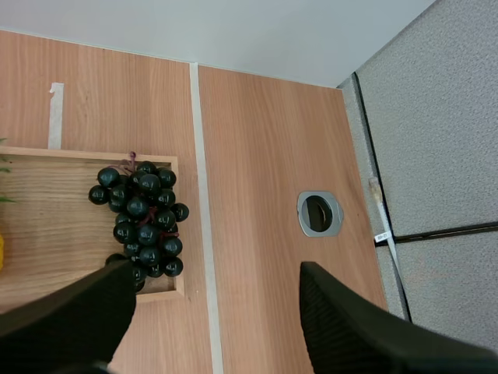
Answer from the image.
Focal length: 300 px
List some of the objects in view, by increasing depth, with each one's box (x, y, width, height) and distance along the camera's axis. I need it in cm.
1. dark grape bunch: [89, 152, 100, 140], 30.0 cm
2. wooden tray: [0, 146, 184, 166], 30.2 cm

